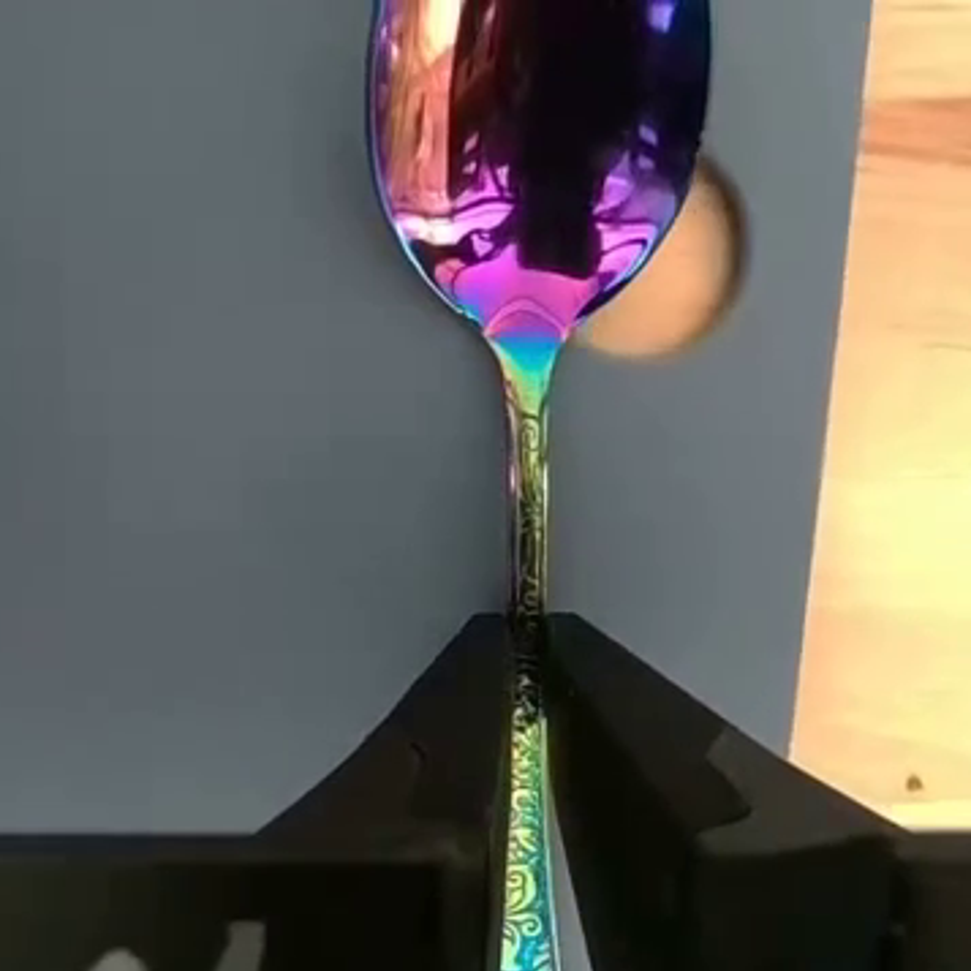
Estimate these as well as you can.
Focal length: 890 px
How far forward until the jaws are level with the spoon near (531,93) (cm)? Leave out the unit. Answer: 0.7
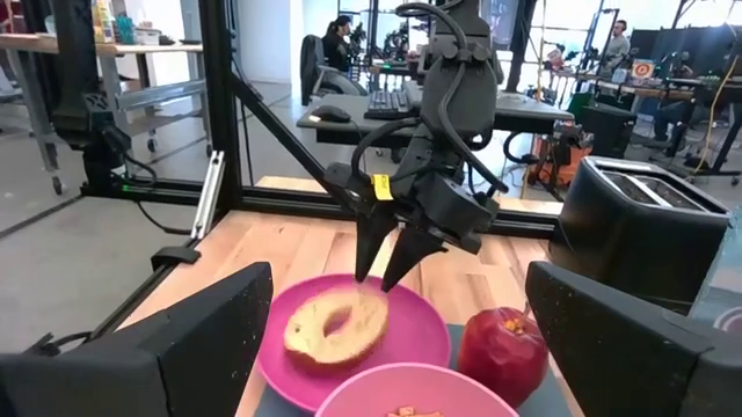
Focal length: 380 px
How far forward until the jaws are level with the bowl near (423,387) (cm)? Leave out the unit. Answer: 12.4
